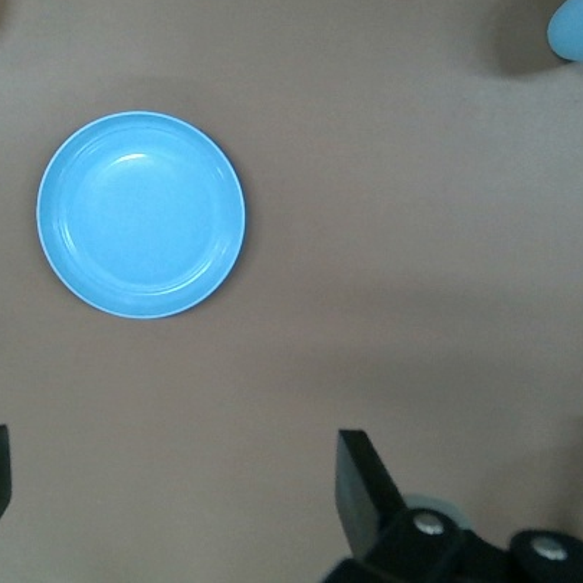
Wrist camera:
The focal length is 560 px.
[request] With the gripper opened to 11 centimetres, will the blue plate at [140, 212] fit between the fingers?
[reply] nope
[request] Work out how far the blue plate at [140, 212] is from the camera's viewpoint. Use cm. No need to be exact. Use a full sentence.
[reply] From the viewpoint of this photo, the blue plate at [140, 212] is 55 centimetres away.
